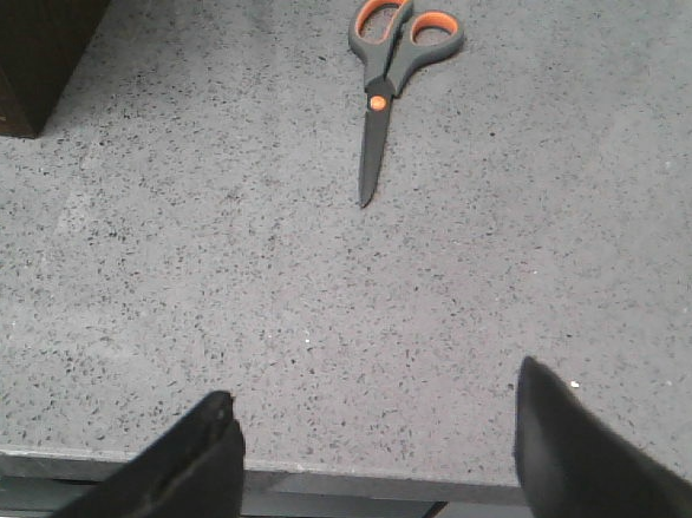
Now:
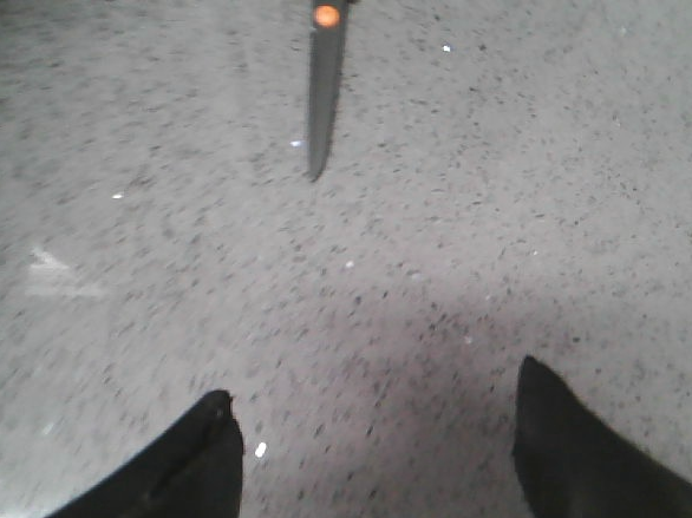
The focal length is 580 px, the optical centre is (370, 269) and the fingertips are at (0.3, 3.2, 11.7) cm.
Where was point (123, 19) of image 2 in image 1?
[227, 95]
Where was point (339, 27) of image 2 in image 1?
[386, 112]
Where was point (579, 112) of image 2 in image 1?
[567, 181]
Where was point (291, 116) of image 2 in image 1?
[348, 165]
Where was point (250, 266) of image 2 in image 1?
[312, 259]
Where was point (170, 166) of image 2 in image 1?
[256, 189]
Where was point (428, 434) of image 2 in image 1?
[448, 392]
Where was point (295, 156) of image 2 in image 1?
[350, 190]
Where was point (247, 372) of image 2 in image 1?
[305, 331]
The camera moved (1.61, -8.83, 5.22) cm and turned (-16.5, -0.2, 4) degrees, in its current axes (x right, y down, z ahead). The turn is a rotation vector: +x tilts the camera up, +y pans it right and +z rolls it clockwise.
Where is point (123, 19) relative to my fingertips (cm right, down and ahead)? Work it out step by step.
In image 1: (227, 95)
Lens distortion: small
With the camera's turn undone = (227, 95) rotated by (16.5, 0.2, -4) degrees = (189, -97)
Parallax in y = -97 − 19 = -116 px
Pixels from centre = -97 − 269 = -366 px
Depth = (focal length × move down − pixels from centre × move ahead) ÷ parallax = (580 × (-8.83) − (-366) × 5.22) ÷ (-116) = (-5121.4 − (-1910.52)) ÷ (-116) = -3210.88 ÷ (-116) = 27.7 cm
Right of the camera ≈ -11.7 cm
Down from the camera ≈ -11.8 cm
From the fingertips = (right, down, depth) − fingertips = (-11.7, -11.8, 27.7) − (0.3, 3.2, 11.7) = (-12.0, -15.0, 16.0) cm
Would closing now pinch that exact spot? no
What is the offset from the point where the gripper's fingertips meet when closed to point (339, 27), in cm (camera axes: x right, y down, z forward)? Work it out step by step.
In image 1: (386, 112)
Lens distortion: small
With the camera's turn undone = (386, 112) rotated by (16.5, 0.2, -4) degrees = (371, -89)
Parallax in y = -89 − 27 = -116 px
Pixels from centre = -89 − 269 = -358 px
Depth = (focal length × move down − pixels from centre × move ahead) ÷ parallax = (580 × (-8.83) − (-358) × 5.22) ÷ (-116) = (-5121.4 − (-1868.76)) ÷ (-116) = -3252.64 ÷ (-116) = 28.0 cm
Right of the camera = (x − centre x) × depth ÷ focal length = (339 − 370) × 28.0 ÷ 580 = -1.5 cm
Down from the camera = (y − centre y) × depth ÷ focal length = (27 − 269) × 28.0 ÷ 580 = -11.7 cm
From the fingertips = (right, down, depth) − fingertips = (-1.5, -11.7, 28.0) − (0.3, 3.2, 11.7) = (-1.8, -14.9, 16.3) cm
Would closing now pinch that exact spot? no
